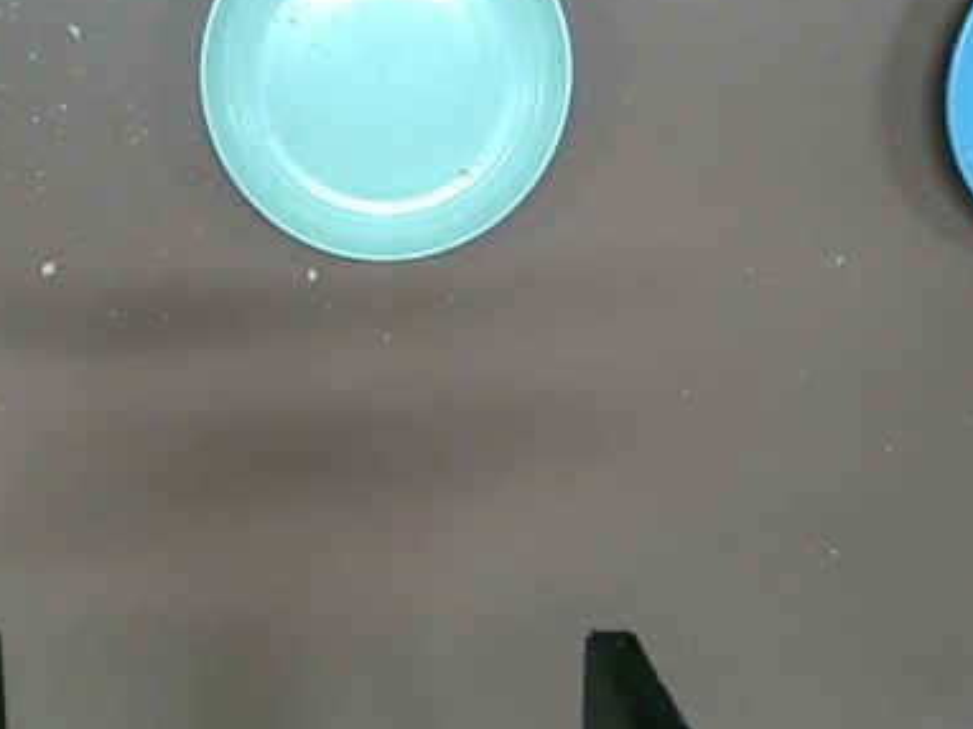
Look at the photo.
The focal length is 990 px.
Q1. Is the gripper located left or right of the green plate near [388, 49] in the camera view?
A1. left

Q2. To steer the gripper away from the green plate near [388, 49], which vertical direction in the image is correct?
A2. down

